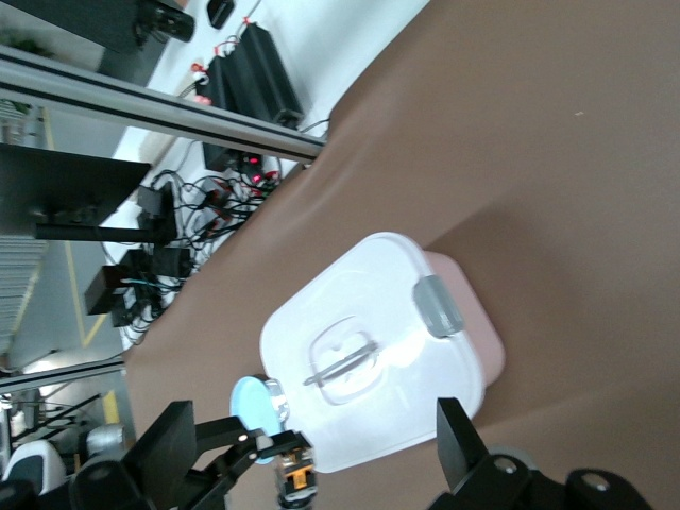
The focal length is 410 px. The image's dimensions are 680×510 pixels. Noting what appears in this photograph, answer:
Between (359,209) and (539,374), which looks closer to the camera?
(539,374)

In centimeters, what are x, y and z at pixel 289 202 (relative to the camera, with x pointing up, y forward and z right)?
(10.8, 81.9, -10.5)

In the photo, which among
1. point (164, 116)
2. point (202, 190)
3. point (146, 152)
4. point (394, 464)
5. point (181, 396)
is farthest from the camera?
point (146, 152)

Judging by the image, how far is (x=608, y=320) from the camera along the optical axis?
46.2cm

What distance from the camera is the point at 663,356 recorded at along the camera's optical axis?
0.429 m

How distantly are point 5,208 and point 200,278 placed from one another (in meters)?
0.467

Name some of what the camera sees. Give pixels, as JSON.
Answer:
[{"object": "held switch", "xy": [299, 474]}]

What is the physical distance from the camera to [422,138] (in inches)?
24.55

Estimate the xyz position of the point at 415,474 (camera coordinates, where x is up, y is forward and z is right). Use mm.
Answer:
(-338, 634, 114)

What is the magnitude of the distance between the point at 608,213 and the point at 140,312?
127.0 centimetres

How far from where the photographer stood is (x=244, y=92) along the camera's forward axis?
2.799ft

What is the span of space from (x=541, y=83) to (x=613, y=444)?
435 mm

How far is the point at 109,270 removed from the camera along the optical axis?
1292mm

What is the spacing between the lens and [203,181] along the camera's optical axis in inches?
40.48

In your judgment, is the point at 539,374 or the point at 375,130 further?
the point at 375,130

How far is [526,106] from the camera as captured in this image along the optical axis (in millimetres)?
521

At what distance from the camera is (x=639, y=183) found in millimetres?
443

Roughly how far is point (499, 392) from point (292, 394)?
0.284m
